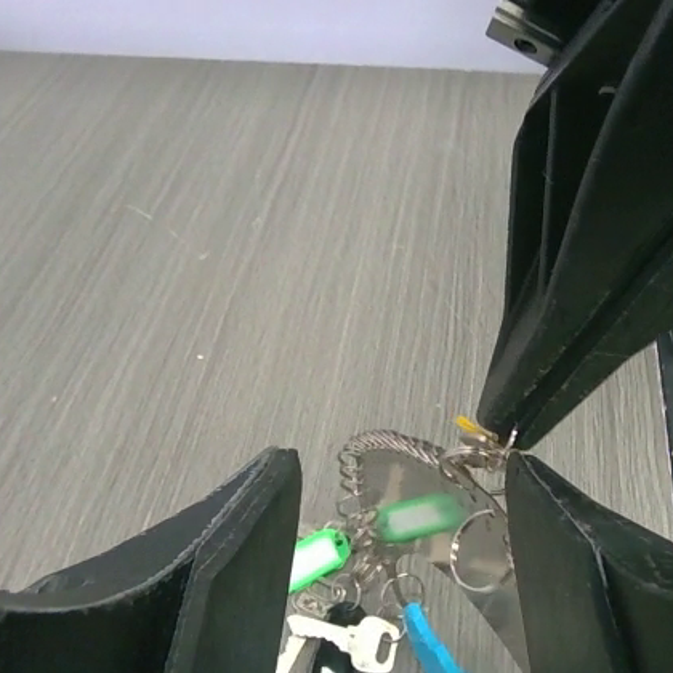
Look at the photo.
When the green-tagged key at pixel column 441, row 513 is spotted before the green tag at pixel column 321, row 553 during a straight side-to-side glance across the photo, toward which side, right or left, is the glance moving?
left
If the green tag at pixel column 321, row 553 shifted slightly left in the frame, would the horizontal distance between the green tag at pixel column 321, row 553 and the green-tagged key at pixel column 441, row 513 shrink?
no
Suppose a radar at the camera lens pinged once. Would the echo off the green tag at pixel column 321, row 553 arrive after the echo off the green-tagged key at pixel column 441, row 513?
yes
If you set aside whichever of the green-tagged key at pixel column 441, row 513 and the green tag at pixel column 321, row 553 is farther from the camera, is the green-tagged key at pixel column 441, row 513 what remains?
yes
